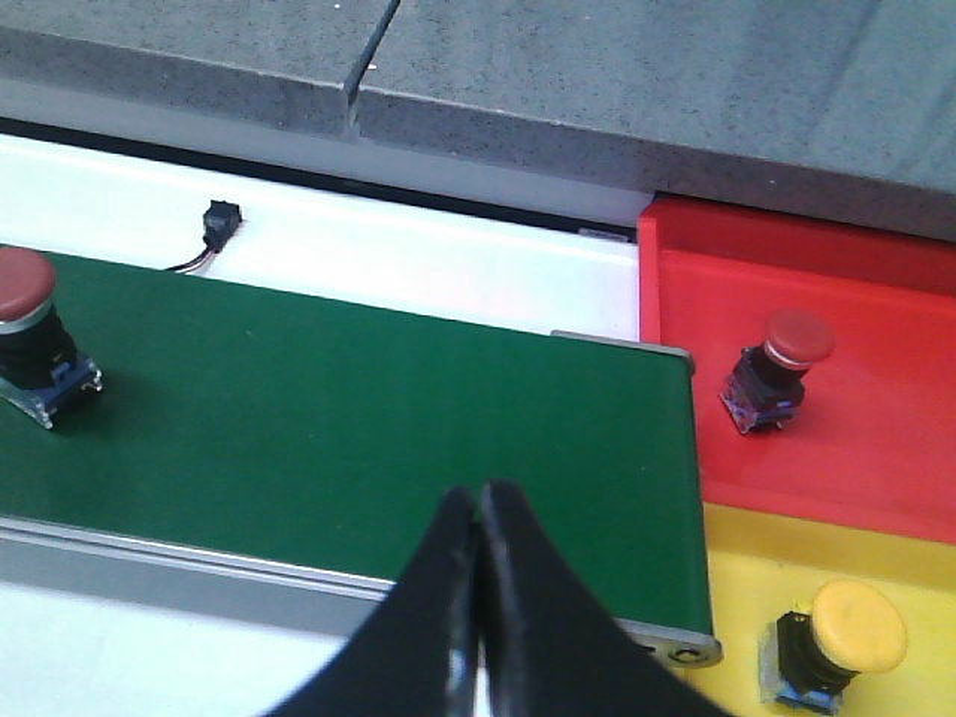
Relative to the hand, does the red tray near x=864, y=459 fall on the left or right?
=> Right.
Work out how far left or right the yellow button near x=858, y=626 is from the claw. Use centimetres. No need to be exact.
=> Right 15 cm.
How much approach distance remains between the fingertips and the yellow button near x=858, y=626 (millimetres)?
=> 132 mm.
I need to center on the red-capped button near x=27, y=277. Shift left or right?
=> Left.
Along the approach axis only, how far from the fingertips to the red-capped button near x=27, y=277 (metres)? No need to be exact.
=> 0.17 m.
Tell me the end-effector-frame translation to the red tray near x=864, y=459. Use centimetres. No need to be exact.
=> Right 23 cm, then down 14 cm, then forward 28 cm.
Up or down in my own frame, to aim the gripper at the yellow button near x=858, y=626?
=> Down.
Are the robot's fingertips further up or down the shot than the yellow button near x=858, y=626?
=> Up.
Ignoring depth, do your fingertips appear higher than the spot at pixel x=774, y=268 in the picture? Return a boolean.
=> False.
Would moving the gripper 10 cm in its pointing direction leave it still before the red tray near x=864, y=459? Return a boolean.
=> True
